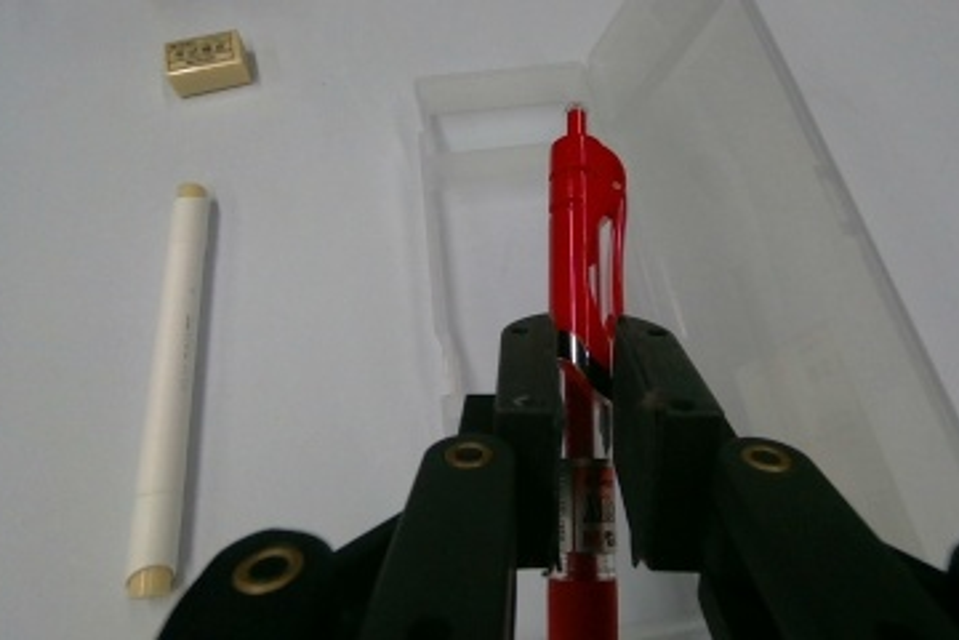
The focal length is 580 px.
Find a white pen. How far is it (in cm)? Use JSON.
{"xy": [158, 510], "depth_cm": 17.2}
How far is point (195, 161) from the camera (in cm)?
24.2
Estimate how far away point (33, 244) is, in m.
0.224
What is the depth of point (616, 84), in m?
0.229
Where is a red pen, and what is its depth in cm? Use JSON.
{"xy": [584, 180], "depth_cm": 9.7}
